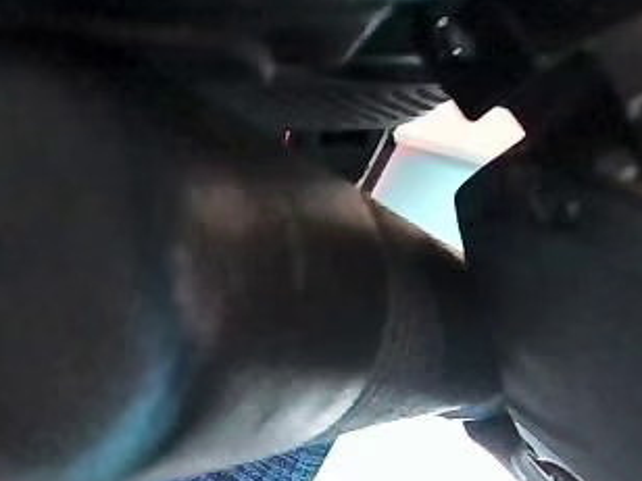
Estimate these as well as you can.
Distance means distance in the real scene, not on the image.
the point at column 217, row 132 to the point at column 565, row 161 straight line - 4.5 centimeters
far object the point at column 303, row 21 vs the point at column 392, row 340 - The point at column 392, row 340
which farther the point at column 217, row 132 or the point at column 374, row 288 - The point at column 374, row 288
the point at column 565, row 161 observed depth - 8.1 centimeters
dist the point at column 392, row 340 to the point at column 303, row 21 - 4.1 centimeters
the point at column 578, row 473 vs the point at column 538, row 142 farther - The point at column 578, row 473
